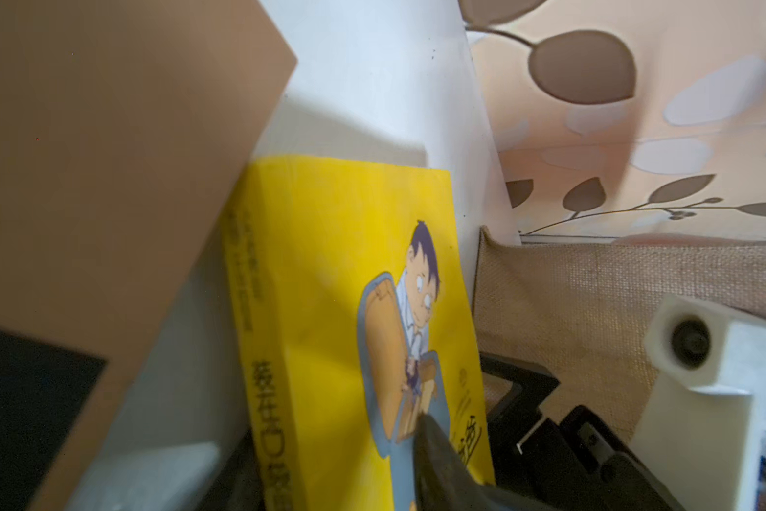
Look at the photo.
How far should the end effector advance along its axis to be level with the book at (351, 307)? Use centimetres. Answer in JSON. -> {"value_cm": 1.3}
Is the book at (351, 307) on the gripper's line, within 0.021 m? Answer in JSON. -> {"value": false}
